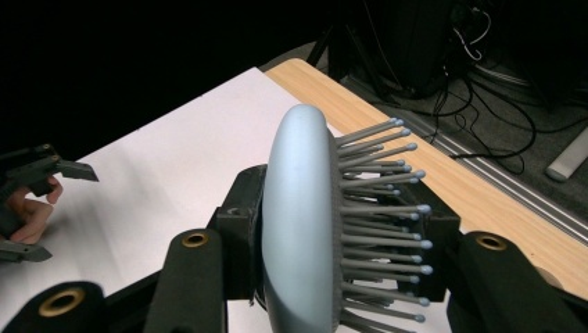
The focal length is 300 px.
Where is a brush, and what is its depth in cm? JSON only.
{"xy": [344, 246], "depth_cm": 8.3}
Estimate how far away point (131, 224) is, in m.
0.409
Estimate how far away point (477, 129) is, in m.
1.331
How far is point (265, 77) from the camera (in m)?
0.573
